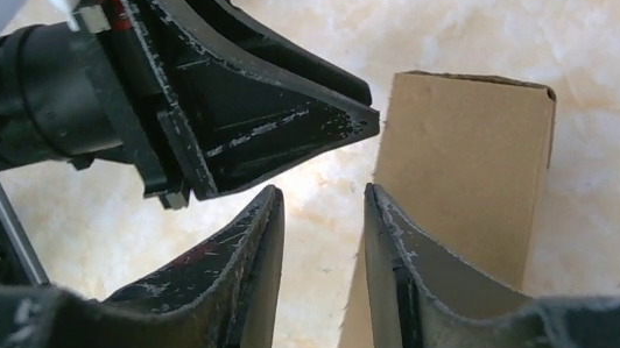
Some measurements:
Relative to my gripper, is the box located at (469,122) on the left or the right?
right
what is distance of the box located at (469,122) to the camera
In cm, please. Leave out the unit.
19.1
